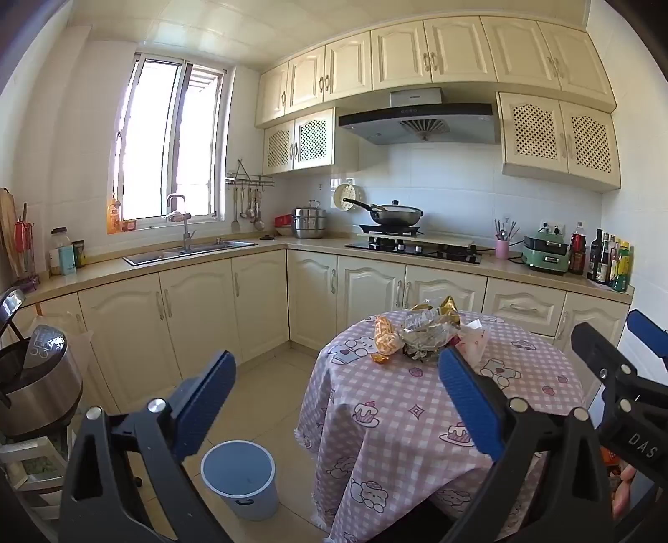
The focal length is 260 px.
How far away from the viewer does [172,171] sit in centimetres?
147.2

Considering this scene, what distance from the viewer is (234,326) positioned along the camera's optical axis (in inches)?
55.60

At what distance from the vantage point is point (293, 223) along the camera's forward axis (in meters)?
1.978

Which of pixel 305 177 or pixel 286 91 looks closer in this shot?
pixel 286 91

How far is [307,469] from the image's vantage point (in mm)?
861

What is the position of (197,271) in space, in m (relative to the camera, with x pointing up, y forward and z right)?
(0.043, 1.164, -0.704)

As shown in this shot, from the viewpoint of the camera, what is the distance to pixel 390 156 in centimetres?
172.9

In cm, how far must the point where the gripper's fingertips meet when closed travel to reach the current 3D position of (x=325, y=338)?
156.0

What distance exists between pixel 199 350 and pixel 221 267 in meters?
0.476

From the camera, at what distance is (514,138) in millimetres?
970

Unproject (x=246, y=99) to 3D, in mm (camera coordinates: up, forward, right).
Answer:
(1558, 1718, -783)

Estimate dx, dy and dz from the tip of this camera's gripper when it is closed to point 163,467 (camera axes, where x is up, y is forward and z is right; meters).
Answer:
(-0.016, -0.087, -0.047)

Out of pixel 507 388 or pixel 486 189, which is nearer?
pixel 507 388

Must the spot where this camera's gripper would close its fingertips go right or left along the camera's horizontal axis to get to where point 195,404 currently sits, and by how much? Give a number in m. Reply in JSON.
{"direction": "left", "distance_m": 0.050}

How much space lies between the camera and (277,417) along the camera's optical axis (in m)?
1.173

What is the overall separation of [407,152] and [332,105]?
63.3 cm

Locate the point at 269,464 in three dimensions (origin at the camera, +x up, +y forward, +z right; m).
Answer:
(-0.614, 0.675, -0.223)

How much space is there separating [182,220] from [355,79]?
1.467m

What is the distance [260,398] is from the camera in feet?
4.308

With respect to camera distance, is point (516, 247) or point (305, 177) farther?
point (305, 177)

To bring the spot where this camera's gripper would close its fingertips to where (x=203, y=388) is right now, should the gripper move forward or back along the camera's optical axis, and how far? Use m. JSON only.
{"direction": "back", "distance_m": 0.049}

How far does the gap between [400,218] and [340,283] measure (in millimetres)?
519

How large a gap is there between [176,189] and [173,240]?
0.398 meters

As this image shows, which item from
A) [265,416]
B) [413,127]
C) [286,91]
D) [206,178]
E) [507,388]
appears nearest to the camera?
[507,388]

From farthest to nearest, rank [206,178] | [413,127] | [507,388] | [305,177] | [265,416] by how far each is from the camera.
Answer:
[305,177] → [206,178] → [413,127] → [265,416] → [507,388]

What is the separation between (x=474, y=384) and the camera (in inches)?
3.34

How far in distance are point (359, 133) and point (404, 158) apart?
382mm
